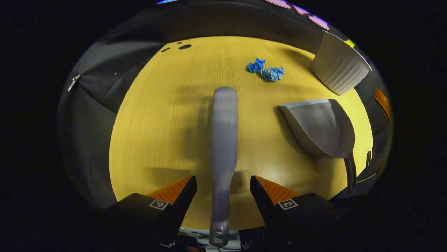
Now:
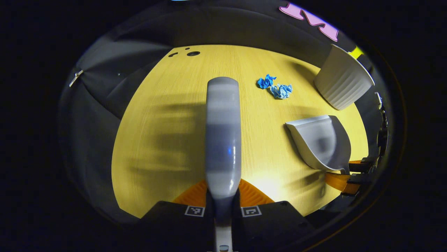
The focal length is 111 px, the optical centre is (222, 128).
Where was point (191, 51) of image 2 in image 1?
[183, 45]
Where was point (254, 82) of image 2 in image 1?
[243, 67]
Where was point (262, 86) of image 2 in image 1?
[251, 70]
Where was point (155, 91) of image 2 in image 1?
[148, 85]
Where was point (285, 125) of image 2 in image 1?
[277, 107]
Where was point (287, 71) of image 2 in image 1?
[280, 56]
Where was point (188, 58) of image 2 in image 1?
[180, 52]
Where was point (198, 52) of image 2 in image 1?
[190, 45]
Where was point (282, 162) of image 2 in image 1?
[276, 146]
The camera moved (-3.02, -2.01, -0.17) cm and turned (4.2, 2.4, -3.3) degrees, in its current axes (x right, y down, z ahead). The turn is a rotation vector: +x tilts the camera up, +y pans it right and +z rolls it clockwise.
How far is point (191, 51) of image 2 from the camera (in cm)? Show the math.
In image 1: (183, 45)
Lens distortion: too large to triangulate
Depth by eye ~ 36.2 cm
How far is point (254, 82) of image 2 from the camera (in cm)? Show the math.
In image 1: (243, 67)
Lens distortion: too large to triangulate
Depth by eye ~ 27.6 cm
